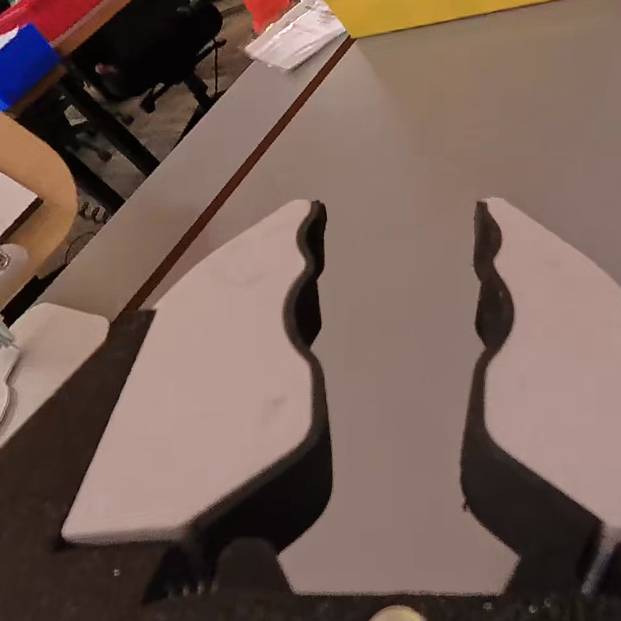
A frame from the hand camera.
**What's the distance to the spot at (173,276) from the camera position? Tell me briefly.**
Along the camera's viewing axis, the spot at (173,276) is 45.2 cm out.

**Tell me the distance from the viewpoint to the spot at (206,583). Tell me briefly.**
Looking through the camera, the spot at (206,583) is about 7.2 cm away.

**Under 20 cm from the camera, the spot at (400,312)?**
no

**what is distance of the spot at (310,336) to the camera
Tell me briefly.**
Seen from the camera, the spot at (310,336) lies at a depth of 10.6 cm.

